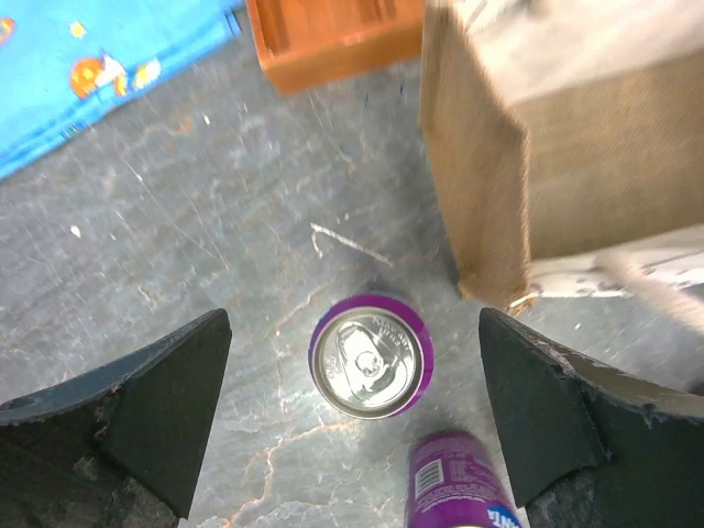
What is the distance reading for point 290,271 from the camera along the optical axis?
0.330m

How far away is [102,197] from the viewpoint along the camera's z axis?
13.79 inches

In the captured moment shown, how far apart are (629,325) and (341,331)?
220mm

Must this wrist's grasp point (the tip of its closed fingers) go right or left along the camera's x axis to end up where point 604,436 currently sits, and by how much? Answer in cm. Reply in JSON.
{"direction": "right", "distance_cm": 4.5}

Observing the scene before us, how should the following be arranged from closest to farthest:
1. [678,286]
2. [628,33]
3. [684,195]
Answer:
1. [678,286]
2. [628,33]
3. [684,195]

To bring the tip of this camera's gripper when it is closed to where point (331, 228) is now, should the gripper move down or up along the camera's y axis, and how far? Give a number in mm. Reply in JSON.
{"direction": "up", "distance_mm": 46}

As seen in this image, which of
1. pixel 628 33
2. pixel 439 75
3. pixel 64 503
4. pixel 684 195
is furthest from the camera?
pixel 684 195

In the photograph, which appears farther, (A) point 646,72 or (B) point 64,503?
(A) point 646,72

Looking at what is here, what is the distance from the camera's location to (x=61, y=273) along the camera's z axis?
0.353 m

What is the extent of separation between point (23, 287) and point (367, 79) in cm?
33.2

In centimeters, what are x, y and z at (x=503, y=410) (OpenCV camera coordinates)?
(4.2, 4.3, 12.3)

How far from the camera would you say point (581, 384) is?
8.3 cm

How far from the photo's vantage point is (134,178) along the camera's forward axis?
34.7 cm

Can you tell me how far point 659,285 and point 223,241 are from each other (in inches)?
11.14

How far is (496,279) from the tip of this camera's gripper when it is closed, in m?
0.097

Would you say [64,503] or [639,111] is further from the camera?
[639,111]

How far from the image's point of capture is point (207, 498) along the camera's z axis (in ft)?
1.093

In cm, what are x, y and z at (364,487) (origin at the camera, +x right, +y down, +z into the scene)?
(0.4, 16.8, 31.8)

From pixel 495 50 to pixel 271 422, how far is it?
29.2cm

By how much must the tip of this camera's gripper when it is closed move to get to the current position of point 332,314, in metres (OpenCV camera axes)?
(-0.010, 0.006, 0.061)

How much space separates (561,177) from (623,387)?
0.845 feet

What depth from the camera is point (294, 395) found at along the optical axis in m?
0.327

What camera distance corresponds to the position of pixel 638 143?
299 mm

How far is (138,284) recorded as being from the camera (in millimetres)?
345

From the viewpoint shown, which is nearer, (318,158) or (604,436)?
(604,436)

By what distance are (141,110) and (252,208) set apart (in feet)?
0.415

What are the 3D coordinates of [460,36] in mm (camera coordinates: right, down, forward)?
(40, -89, 168)
